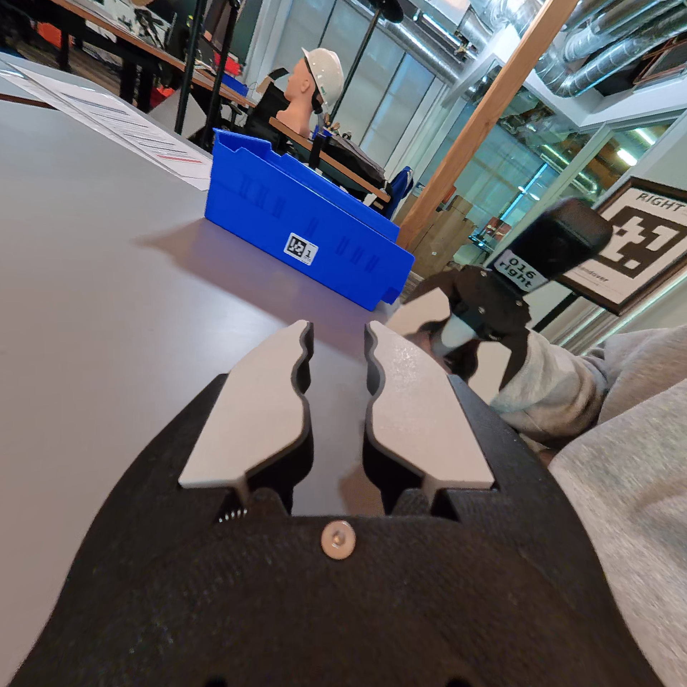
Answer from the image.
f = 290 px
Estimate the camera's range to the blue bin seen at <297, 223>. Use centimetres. Approx. 37.3 centimetres
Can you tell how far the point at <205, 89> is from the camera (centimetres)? Approx. 286.9 centimetres
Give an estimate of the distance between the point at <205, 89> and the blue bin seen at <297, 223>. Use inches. Approx. 145.1 inches
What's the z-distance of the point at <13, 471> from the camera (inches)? Approx. 4.5 inches
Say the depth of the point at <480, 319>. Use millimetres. Approx. 243 millimetres
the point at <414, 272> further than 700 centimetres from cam No
